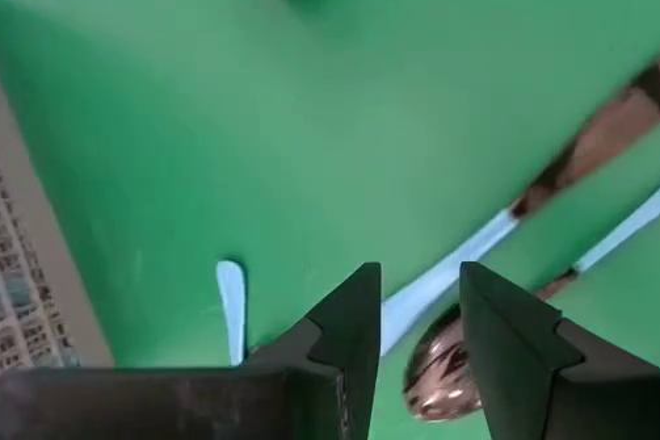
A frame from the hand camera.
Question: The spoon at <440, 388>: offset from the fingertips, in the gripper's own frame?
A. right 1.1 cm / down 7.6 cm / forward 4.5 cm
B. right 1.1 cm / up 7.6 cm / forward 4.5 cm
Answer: A.

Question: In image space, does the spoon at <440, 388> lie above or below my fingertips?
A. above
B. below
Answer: B.

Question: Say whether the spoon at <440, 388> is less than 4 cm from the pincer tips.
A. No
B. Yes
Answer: A.

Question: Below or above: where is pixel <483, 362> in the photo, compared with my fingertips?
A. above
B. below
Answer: B.

